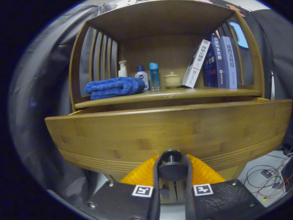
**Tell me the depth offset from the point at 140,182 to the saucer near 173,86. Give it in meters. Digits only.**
0.376

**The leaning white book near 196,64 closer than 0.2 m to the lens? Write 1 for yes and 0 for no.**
0

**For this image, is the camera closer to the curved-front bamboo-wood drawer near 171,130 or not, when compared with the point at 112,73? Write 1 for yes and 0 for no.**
1

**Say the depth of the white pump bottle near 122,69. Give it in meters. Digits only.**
0.516

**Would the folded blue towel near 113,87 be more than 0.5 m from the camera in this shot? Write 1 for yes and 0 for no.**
0

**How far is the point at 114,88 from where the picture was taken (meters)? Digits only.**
0.308

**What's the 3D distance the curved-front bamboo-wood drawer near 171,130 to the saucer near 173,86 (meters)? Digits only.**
0.356

